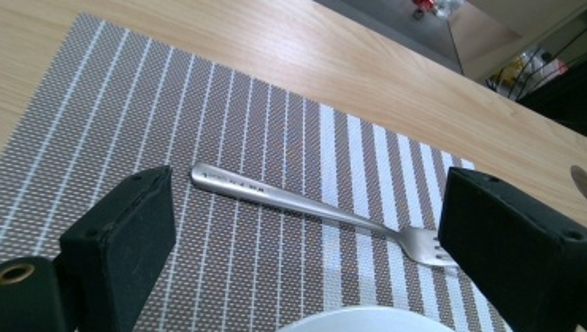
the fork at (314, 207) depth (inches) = 7.5
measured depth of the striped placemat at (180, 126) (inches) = 7.1
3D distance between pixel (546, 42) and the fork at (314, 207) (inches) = 73.5
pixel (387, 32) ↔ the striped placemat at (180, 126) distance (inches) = 67.0
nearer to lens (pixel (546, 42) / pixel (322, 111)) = pixel (322, 111)
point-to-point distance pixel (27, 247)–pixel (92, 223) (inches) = 3.5
